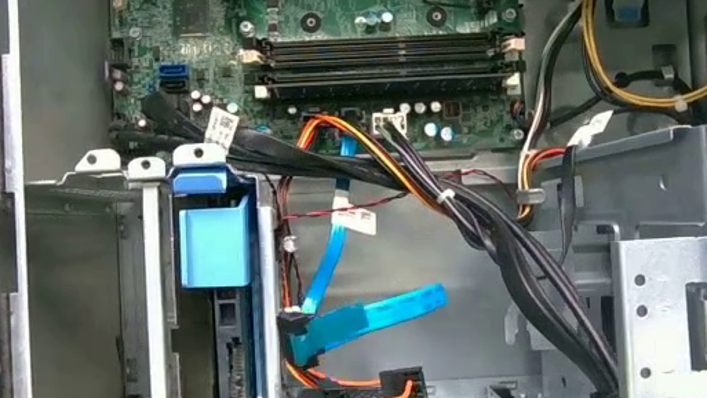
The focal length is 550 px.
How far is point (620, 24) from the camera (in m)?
0.334
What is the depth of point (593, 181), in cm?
25.1
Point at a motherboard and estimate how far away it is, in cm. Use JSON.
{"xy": [268, 4], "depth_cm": 32.4}
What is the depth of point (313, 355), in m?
0.243
